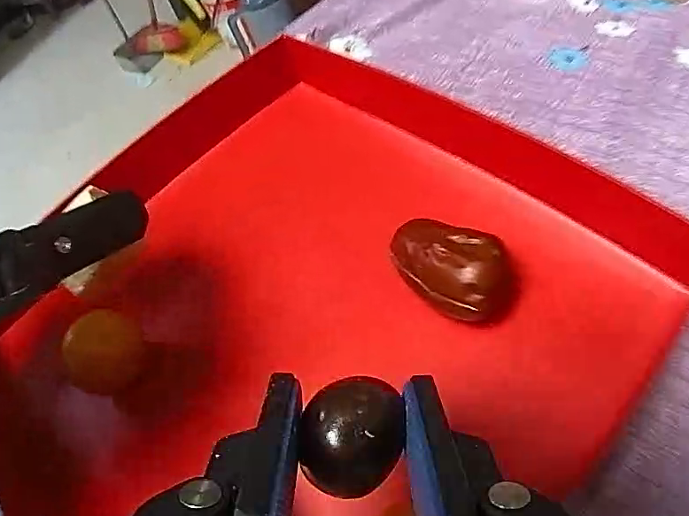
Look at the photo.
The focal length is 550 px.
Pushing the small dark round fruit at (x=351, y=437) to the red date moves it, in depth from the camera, farther
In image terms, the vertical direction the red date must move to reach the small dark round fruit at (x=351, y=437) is down.
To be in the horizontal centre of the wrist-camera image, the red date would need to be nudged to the left.
